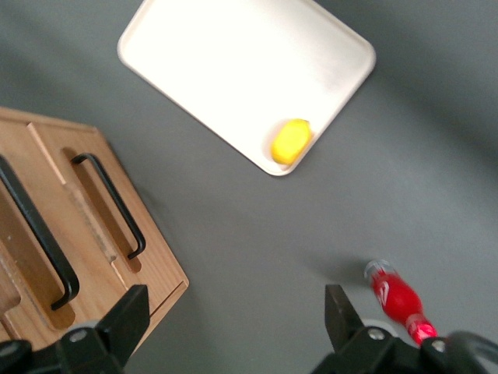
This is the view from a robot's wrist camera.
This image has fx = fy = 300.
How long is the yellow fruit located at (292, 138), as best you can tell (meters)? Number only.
0.081

